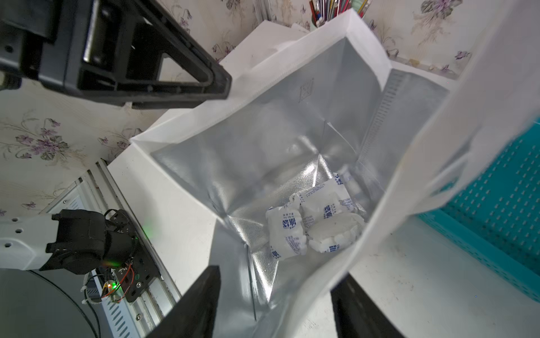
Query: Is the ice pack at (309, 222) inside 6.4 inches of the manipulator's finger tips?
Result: no
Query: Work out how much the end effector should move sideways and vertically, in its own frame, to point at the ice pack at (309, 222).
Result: right by 2.6 inches; down by 5.8 inches
